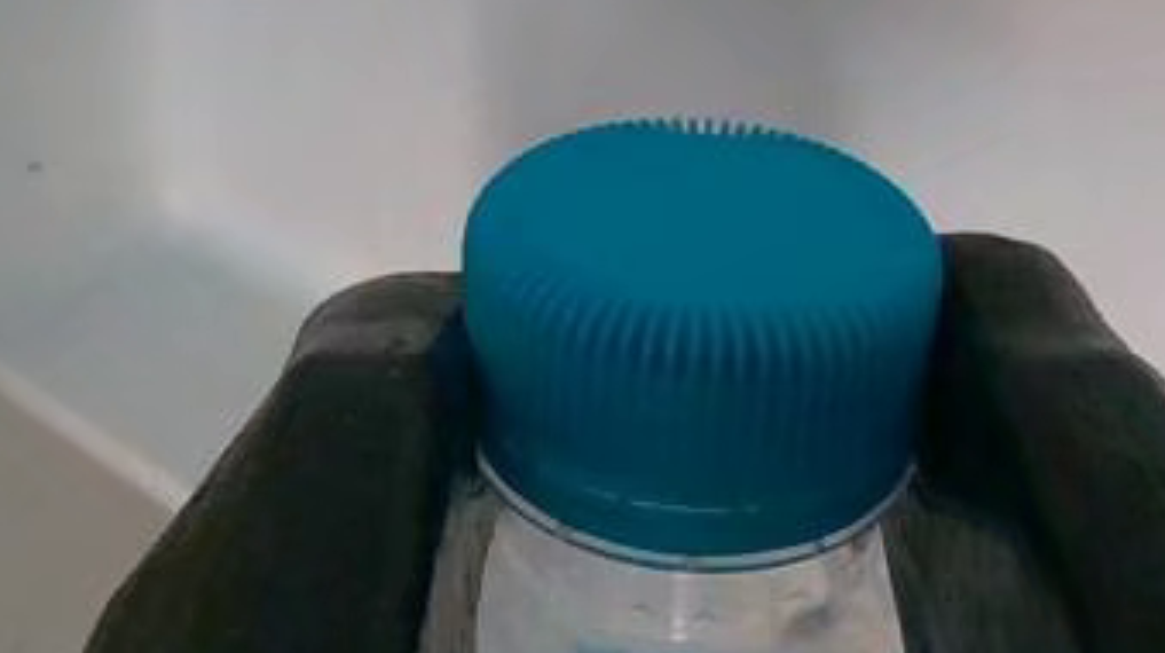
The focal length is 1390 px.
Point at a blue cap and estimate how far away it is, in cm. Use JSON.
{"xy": [692, 331], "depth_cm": 7.4}
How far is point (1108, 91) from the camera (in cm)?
19.1
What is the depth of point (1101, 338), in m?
0.077
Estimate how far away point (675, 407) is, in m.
0.075
